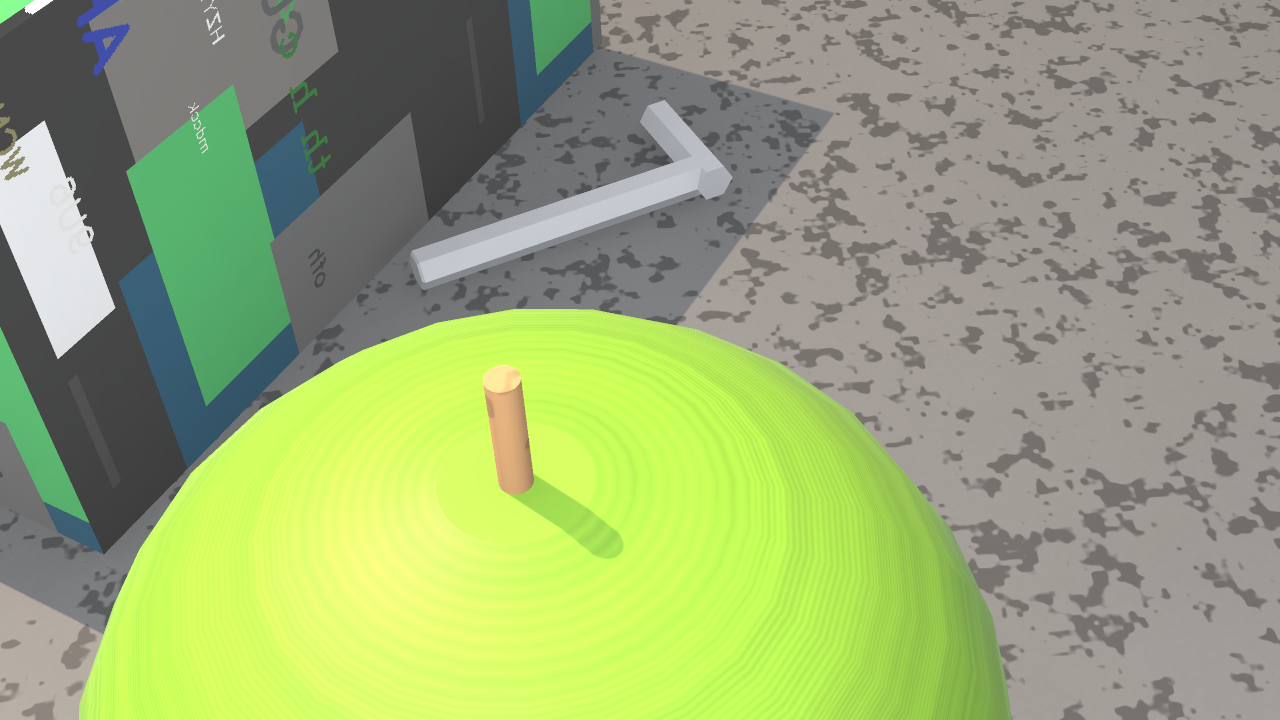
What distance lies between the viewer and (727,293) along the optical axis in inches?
8.90

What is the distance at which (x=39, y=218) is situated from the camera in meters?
0.17

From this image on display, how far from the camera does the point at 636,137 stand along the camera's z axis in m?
0.25

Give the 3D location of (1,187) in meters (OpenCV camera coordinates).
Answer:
(-0.067, -0.018, 0.160)

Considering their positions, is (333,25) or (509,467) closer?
(509,467)

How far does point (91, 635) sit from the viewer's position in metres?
0.19

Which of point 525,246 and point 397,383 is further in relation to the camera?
point 525,246

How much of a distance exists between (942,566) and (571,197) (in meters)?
0.13

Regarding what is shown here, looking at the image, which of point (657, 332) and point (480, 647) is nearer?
point (480, 647)

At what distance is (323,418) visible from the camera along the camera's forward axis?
0.381ft

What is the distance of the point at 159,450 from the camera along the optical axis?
0.648 ft

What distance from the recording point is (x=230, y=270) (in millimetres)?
199

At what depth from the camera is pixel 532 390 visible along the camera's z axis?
4.50 inches

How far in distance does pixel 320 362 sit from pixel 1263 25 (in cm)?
17.5

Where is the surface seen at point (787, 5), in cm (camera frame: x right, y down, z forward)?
(2.7, -6.5, 28.1)

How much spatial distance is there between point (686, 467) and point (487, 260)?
125mm

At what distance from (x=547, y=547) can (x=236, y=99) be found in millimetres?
106
